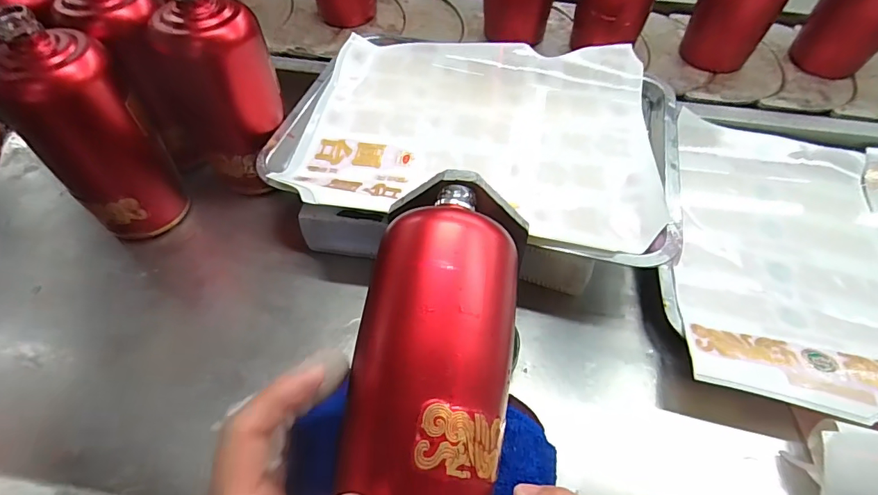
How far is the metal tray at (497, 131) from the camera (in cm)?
44.4
